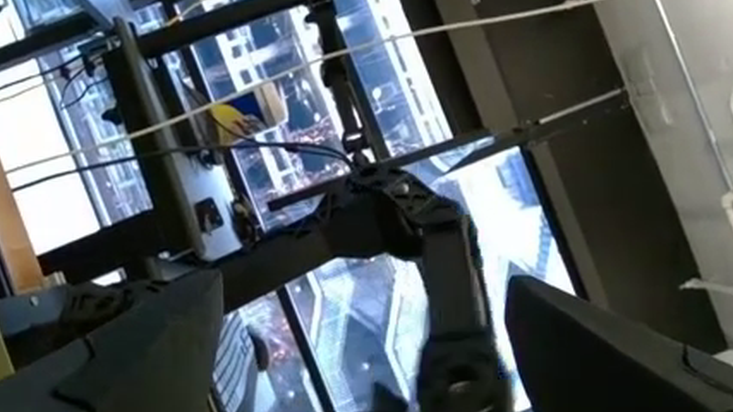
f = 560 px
### Find how much deeper the surface at (33, 59) is than the surface at (33, 302) in this image. Give it in cm.
150

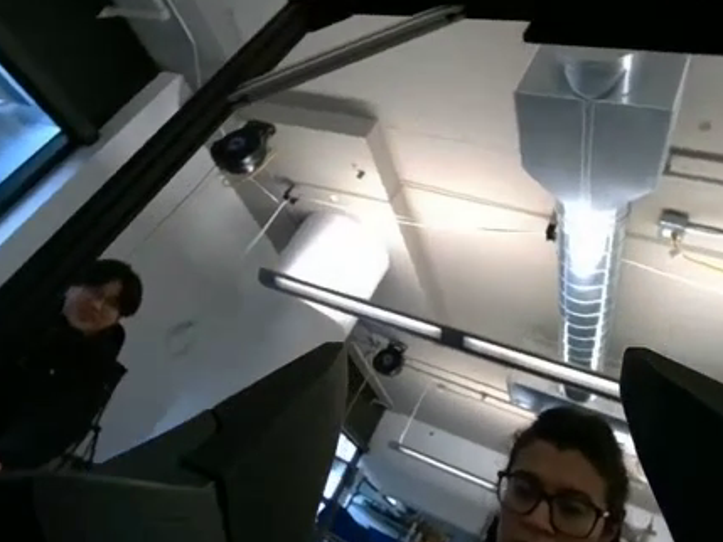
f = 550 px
### Find how much deeper the surface at (465, 396) is than the surface at (600, 536) in this image. Give it in cm.
486

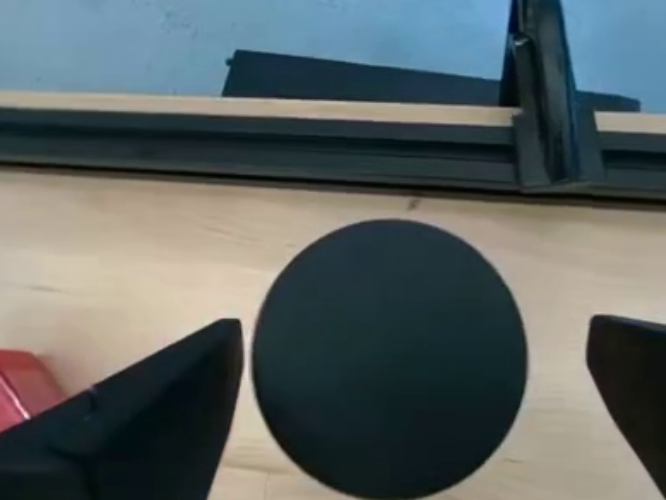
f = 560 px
### Find how much deeper the surface at (415, 9) is than the surface at (617, 333) in this image. Give it in cm.
109

